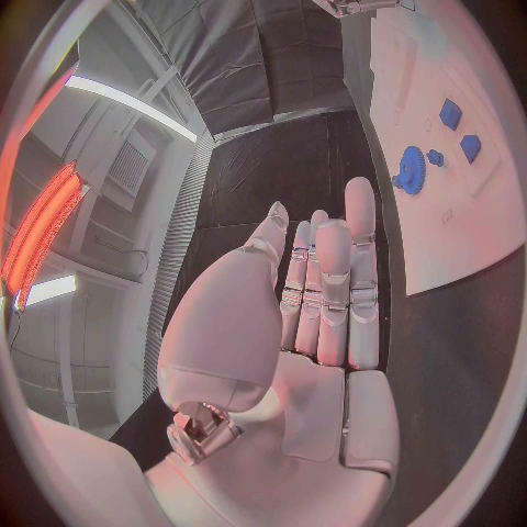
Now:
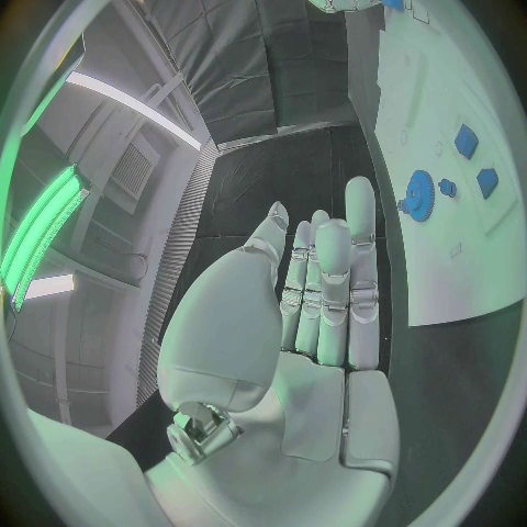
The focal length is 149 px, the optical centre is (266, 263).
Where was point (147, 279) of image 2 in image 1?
[148, 274]
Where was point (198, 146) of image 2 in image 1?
[194, 138]
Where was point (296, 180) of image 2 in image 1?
[294, 166]
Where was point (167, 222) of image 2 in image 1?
[166, 216]
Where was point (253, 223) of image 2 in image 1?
[252, 210]
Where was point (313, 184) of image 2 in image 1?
[311, 170]
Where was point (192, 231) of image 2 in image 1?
[191, 222]
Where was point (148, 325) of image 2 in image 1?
[152, 320]
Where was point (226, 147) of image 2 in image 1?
[223, 137]
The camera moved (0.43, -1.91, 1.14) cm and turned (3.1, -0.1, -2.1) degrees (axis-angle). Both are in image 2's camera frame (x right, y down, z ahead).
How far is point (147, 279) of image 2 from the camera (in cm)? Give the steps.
Same point in image 1: (148, 274)
Lens distortion: too large to triangulate
Depth ~ 138.5 cm
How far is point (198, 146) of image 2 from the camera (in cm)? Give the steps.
Same point in image 1: (194, 138)
Lens distortion: too large to triangulate
Depth ~ 171.8 cm
